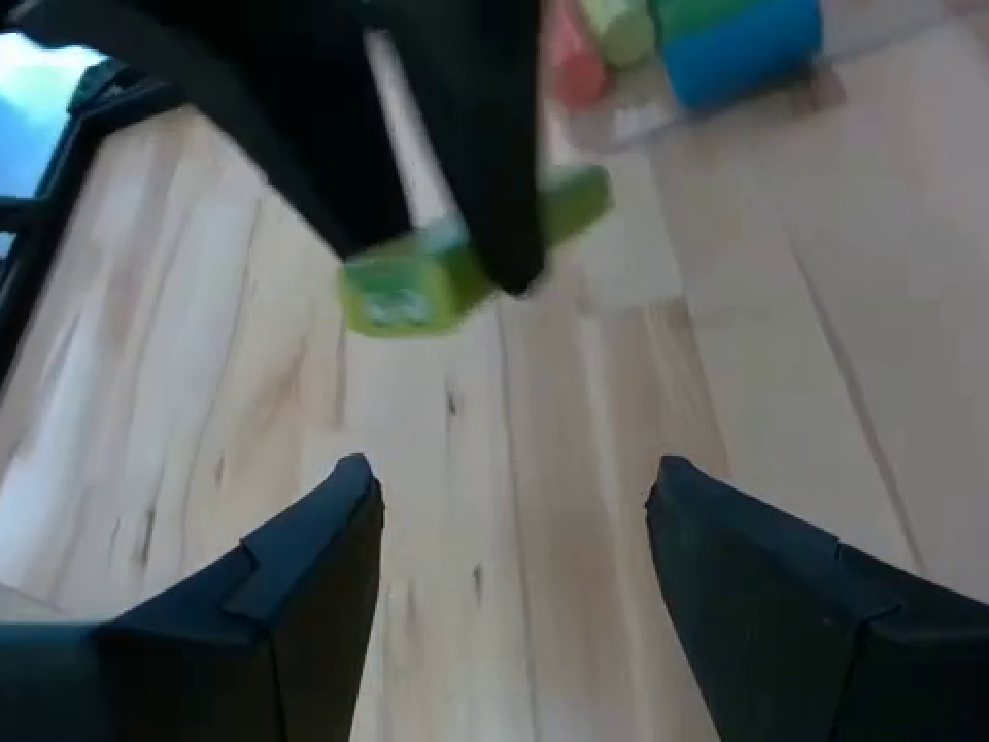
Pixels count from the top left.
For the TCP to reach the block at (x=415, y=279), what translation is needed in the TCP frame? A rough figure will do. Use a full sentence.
In the tool frame, the block at (x=415, y=279) is offset from the fingertips by 16 mm left, 32 mm up and 18 mm forward.
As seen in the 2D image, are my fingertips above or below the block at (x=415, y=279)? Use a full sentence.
The fingertips appear below the block at (x=415, y=279) in the 2D image.
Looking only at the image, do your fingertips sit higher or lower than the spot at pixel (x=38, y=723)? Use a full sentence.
The fingertips are higher in the image.
